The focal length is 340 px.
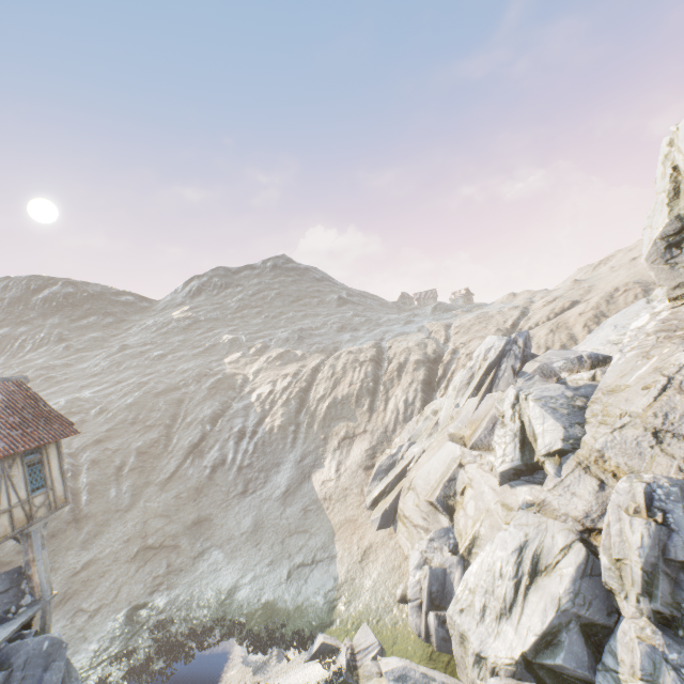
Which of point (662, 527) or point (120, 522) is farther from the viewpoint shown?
point (120, 522)

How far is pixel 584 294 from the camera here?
41688mm

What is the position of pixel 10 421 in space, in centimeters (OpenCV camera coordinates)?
(-1344, 322, 1385)

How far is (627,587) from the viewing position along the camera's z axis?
34.8ft

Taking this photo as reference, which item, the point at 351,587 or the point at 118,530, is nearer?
the point at 351,587

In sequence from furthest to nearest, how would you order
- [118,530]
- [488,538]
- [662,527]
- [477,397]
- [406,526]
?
[118,530] > [477,397] > [406,526] > [488,538] > [662,527]

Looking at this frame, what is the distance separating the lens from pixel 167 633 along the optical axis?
19578 millimetres

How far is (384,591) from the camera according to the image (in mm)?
18688

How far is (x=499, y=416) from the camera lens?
20891 millimetres

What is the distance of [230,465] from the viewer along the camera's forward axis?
34406 mm

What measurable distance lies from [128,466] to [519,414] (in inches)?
1465

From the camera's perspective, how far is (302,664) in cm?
1591

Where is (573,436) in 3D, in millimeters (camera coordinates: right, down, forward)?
(10497, 4291, 15516)

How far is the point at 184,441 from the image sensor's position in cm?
3881

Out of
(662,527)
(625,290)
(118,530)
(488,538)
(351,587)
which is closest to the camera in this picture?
(662,527)

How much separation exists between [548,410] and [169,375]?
55937mm

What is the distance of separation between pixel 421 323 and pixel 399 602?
174 ft

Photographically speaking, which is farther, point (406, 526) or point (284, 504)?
point (284, 504)

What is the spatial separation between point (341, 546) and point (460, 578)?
9241 millimetres

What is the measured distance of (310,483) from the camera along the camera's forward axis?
100 ft

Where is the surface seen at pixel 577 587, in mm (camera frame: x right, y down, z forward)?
(7946, 8270, 11531)

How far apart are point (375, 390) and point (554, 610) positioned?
30.1 meters

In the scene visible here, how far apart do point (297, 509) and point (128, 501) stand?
16.6 metres
